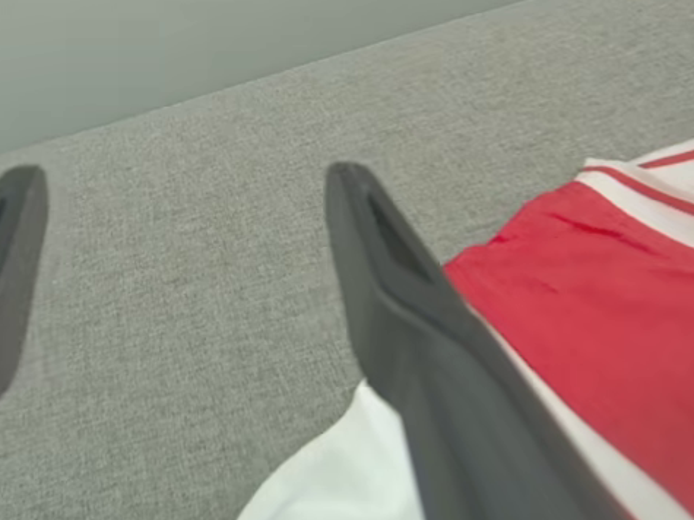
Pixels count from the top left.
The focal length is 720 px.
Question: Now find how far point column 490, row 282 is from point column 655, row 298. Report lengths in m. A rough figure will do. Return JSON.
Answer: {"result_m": 0.05}

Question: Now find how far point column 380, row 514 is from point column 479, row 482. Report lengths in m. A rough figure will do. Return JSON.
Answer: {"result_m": 0.14}

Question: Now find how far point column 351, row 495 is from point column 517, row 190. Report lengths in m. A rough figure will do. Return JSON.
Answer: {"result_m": 0.13}

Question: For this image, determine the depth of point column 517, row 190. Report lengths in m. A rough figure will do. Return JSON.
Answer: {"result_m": 0.27}

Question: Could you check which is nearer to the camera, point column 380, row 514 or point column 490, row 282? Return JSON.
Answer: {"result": "point column 380, row 514"}

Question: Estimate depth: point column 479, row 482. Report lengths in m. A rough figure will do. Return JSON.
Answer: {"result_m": 0.07}

